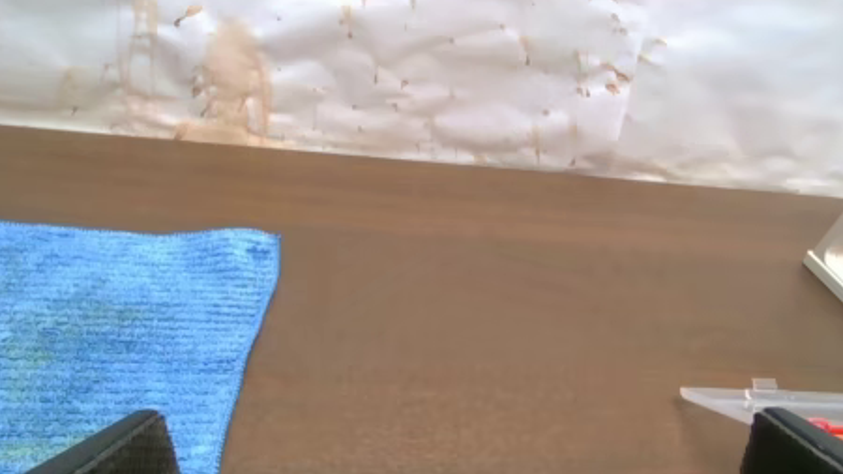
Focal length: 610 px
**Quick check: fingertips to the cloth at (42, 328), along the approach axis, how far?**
Approx. 19.4 cm.

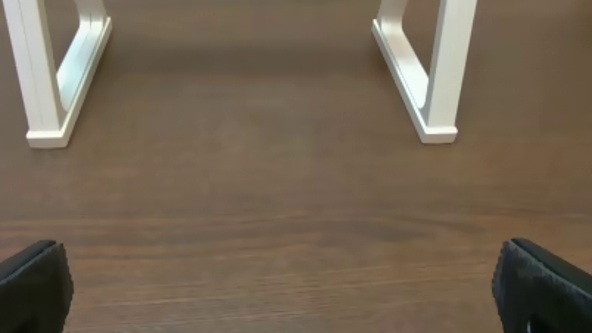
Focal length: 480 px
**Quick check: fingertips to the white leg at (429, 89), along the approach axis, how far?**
Approx. 24.7 cm.

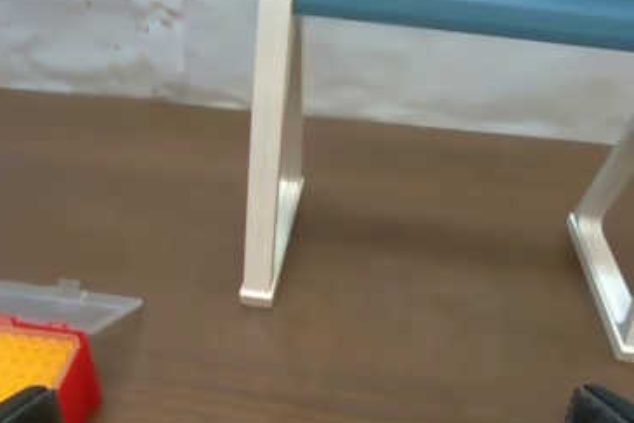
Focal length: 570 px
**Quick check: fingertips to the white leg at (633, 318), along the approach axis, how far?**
Approx. 25.9 cm.

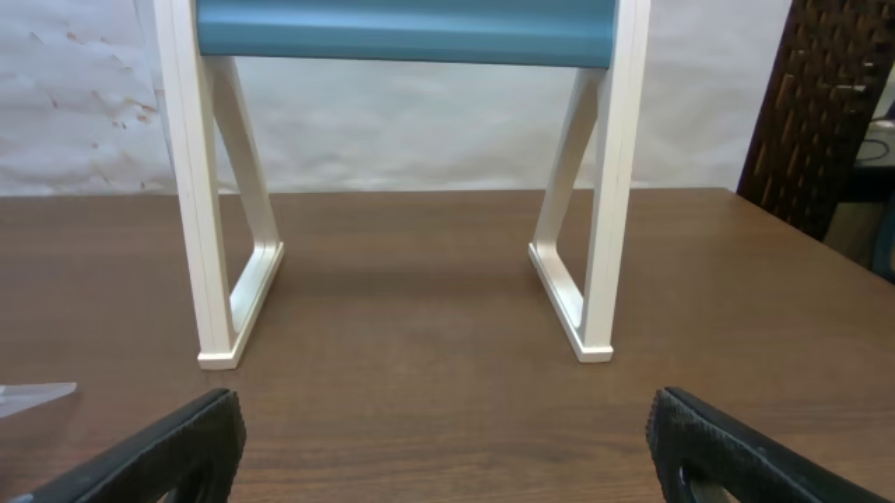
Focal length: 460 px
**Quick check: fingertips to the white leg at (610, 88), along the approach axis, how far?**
Approx. 24.9 cm.

